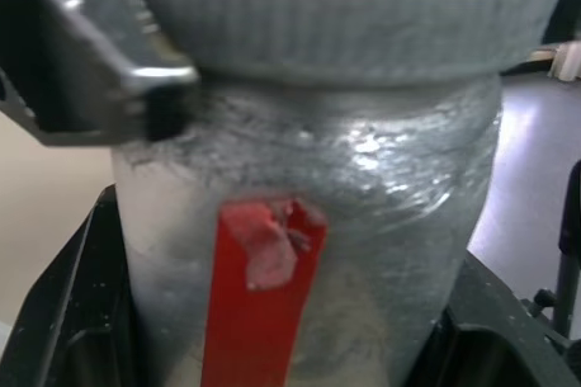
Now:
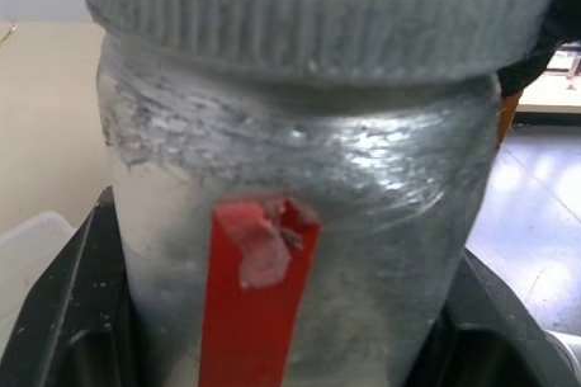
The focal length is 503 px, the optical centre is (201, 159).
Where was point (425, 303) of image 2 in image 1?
on the gripper
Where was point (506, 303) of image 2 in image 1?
on the gripper
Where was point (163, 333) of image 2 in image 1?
on the gripper
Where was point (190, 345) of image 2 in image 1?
on the gripper
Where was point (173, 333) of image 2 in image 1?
on the gripper
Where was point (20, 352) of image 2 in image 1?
on the gripper
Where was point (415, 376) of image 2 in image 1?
on the gripper
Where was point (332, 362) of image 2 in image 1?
on the gripper
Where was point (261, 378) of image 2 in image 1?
on the gripper
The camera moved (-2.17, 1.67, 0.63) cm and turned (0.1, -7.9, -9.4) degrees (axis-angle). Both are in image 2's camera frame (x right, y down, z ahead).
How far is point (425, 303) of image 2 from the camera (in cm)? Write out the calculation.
Same point in image 1: it moves with the camera, so can't triangulate
Depth by eye ~ 5.8 cm
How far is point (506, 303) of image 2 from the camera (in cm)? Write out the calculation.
Same point in image 1: it moves with the camera, so can't triangulate
Depth by eye ~ 6.3 cm
